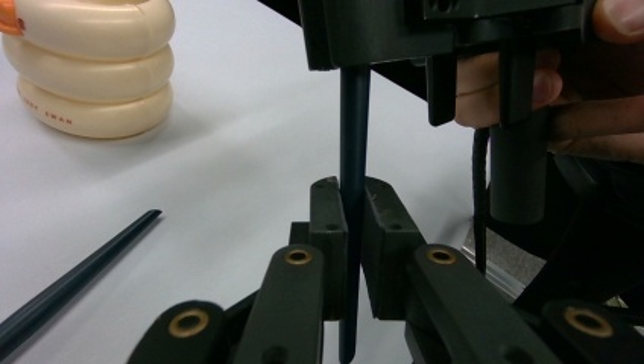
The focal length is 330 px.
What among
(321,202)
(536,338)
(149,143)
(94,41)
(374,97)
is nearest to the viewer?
(536,338)

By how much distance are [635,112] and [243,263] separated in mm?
219

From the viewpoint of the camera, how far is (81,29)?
187mm

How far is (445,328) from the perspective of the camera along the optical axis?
54mm

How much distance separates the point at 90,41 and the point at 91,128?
0.07 metres

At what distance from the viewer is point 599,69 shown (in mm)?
161

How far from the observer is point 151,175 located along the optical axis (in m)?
0.24

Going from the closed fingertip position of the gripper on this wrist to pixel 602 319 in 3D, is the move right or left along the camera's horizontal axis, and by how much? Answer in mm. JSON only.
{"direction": "right", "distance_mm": 37}

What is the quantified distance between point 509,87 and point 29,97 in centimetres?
28.8

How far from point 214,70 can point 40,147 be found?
193 mm

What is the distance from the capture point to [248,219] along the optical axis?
0.24 metres

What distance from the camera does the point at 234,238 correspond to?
0.23 meters

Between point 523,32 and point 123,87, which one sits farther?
point 123,87

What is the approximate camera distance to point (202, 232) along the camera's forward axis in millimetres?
222

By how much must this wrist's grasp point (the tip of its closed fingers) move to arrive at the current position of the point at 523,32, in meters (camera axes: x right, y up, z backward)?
(0.061, 0.060, -0.003)

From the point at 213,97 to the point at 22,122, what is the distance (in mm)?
152

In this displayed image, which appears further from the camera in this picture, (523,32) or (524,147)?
(524,147)

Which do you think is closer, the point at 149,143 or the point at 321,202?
the point at 321,202

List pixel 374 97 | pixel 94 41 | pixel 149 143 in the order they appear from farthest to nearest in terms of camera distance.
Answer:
1. pixel 374 97
2. pixel 149 143
3. pixel 94 41

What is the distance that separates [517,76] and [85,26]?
0.733 ft

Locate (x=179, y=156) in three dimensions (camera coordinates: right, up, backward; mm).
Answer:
(-113, 20, -264)

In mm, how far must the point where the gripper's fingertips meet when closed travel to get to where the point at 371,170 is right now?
226

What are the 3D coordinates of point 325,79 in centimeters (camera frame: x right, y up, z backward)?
(0.7, 13.7, -44.4)

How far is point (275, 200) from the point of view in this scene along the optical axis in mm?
264

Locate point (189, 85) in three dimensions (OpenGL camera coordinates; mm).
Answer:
(-134, 98, -336)

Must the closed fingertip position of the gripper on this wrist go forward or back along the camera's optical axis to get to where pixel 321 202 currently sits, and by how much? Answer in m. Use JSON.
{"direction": "back", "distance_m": 0.022}

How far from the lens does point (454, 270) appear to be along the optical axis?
0.07m
